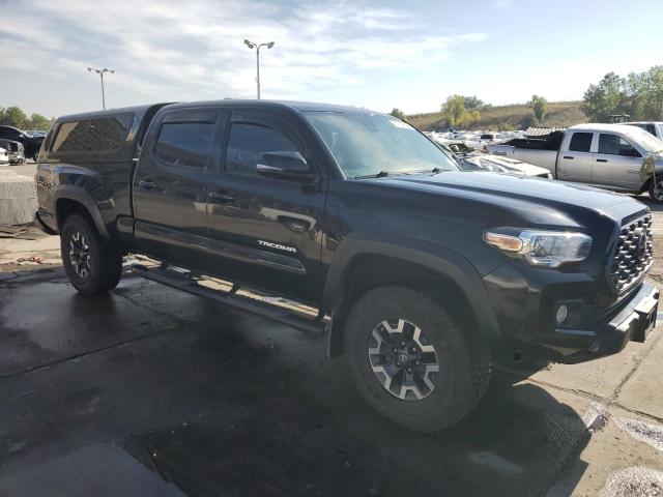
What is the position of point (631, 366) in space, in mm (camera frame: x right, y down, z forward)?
(2315, 908, 3980)

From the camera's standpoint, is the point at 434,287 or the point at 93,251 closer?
the point at 434,287

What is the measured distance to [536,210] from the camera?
2709 millimetres

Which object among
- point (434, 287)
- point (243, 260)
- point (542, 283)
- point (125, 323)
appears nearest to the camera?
point (542, 283)

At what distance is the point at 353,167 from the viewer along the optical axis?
11.3ft

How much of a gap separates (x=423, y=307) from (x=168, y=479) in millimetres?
1601

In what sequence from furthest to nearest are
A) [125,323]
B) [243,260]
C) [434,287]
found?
[125,323], [243,260], [434,287]

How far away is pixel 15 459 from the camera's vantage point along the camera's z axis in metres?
2.74

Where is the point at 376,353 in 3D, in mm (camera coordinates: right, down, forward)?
(274, 640, 3139)

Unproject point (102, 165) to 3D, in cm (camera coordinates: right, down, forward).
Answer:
(-222, -81, 498)

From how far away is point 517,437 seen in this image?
3.03 m

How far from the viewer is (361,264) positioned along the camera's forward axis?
3186 mm

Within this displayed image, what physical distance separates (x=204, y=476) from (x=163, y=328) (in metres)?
2.30

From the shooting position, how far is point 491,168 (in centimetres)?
981

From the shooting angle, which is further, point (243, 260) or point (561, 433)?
point (243, 260)

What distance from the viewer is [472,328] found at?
9.37ft

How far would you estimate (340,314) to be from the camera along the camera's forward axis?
10.8ft

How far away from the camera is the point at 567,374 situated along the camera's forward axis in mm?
3873

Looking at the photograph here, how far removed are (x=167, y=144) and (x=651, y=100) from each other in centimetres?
6894

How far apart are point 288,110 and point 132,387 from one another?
222 centimetres

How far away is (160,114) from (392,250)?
284 centimetres

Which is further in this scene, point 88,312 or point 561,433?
point 88,312

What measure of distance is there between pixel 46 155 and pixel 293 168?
4003 mm
